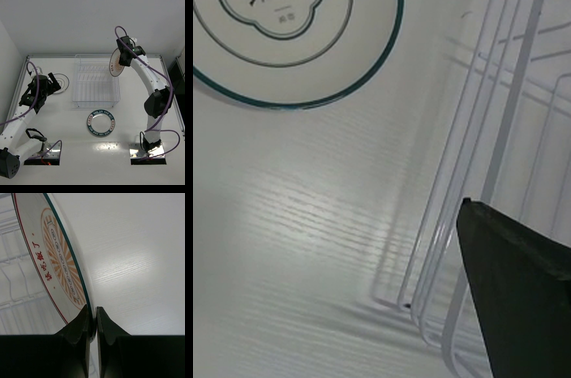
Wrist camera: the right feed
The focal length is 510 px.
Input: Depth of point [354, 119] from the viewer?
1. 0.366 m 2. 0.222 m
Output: 1
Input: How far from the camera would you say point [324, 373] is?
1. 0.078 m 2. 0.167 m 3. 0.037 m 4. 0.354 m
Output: 4
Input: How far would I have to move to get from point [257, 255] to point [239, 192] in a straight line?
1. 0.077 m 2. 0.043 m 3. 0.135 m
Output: 2
